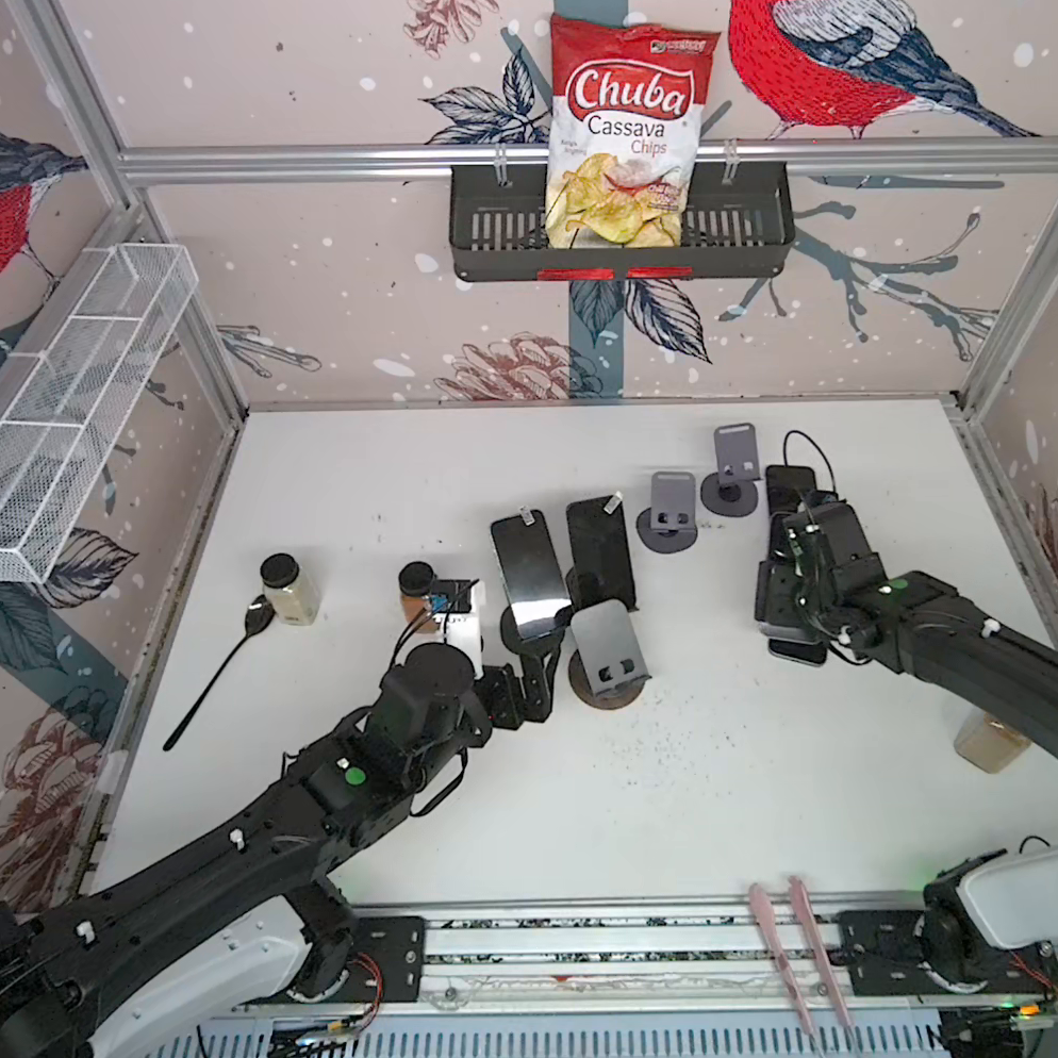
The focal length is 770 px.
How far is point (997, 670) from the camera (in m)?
0.540
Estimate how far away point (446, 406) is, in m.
1.273
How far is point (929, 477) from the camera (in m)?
1.147
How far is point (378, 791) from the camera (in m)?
0.591
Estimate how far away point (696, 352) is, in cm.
122.3
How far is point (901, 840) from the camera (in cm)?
82.1
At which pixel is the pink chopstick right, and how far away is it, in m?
(799, 897), 0.795 m
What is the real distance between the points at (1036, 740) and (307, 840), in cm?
50.3
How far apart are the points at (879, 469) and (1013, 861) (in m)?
0.639
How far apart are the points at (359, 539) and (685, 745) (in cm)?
51.5
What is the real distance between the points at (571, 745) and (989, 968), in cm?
43.8
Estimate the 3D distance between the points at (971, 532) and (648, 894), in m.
0.659
